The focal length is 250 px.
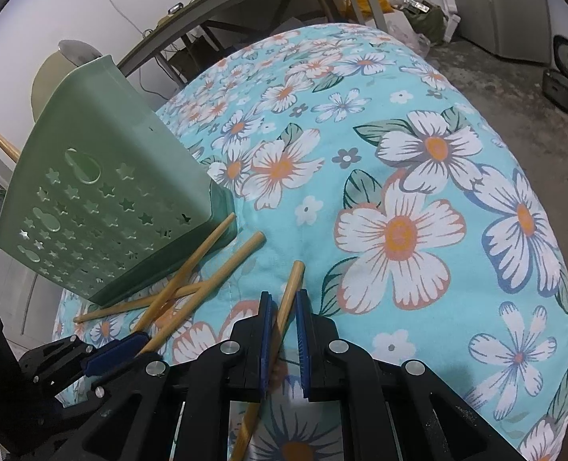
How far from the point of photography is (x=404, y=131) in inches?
5.06

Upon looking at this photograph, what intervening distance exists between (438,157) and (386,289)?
7.9 centimetres

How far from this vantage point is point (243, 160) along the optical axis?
19.3 cm

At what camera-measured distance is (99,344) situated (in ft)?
0.514

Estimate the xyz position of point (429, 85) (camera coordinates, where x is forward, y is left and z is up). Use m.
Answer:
(0.141, -0.112, 0.115)

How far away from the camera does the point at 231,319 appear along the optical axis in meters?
0.119

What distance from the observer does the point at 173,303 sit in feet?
0.476

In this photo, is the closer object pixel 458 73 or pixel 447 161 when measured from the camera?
pixel 447 161

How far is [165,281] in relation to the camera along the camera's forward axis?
16.1 cm

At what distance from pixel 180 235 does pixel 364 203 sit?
11.2cm

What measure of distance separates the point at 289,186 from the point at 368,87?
114 millimetres

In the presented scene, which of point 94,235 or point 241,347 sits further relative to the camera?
point 94,235

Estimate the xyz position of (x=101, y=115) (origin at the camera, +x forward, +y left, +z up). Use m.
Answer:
(0.078, 0.082, 0.053)

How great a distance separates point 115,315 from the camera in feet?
0.542

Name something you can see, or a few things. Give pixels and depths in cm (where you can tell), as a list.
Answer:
- turquoise flowered cloth (421, 179): 10.9 cm
- wooden handle (4, 145)
- spoon (78, 53)

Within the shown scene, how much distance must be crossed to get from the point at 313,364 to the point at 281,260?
6.3cm

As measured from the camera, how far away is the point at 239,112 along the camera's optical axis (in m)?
0.248

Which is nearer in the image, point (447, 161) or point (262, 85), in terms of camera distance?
point (447, 161)
